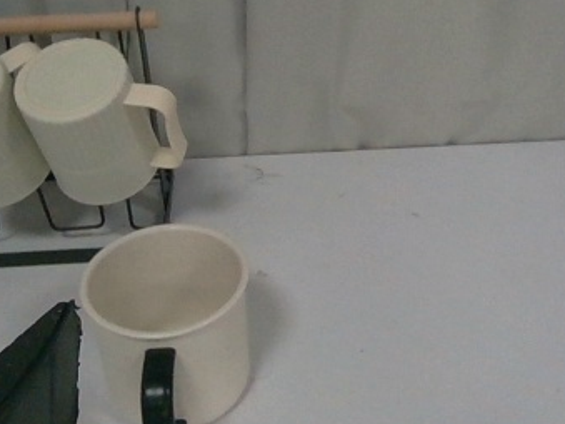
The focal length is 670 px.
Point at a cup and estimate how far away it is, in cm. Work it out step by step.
Pixel: (164, 289)
Opposite edges: (148, 229), (205, 423)
Size in the image = √((205 - 148)² + (423 - 229)²) = 202 px
Real size ≈ 12.1 cm
Distance = focal length × real size / size in the image = 670 × 12.1 / 202 = 40.1 cm
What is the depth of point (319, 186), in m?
0.62
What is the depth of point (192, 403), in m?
0.38
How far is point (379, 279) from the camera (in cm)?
51.2
